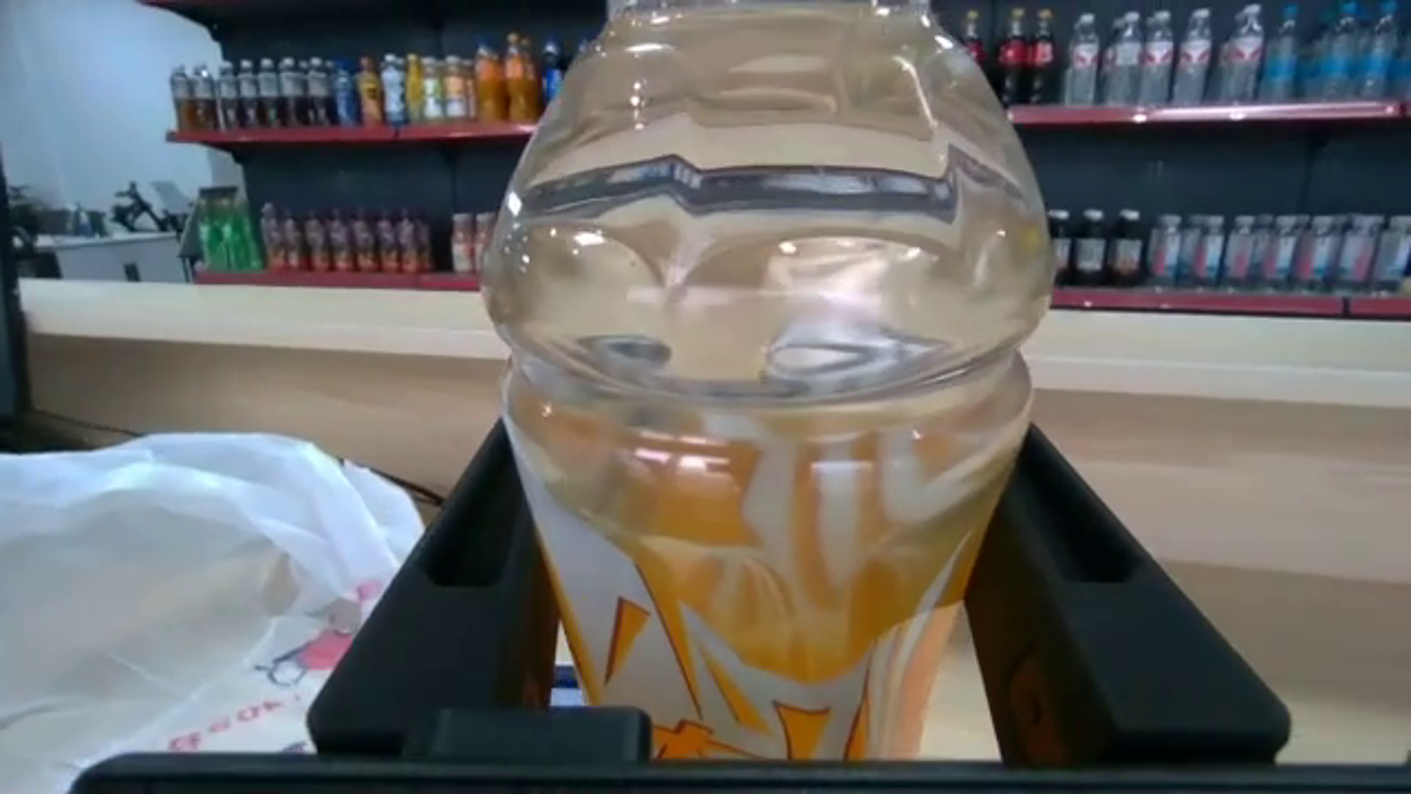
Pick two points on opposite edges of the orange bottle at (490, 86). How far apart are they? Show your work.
Real span ~ 19.0 cm
Edge pixels: (490, 49), (490, 120)
Span in the image = 120 - 49 = 71 px
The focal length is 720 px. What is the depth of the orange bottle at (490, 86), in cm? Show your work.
Distance from the camera = focal length * real span / span in the image = 720 * 19.0 / 71 = 192.7 cm
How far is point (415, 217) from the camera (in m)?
2.166
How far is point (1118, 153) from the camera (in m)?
1.813
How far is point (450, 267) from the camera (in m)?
2.193
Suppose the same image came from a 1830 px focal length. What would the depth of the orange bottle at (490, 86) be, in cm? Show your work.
Distance from the camera = focal length * real span / span in the image = 1830 * 19.0 / 71 = 489.7 cm
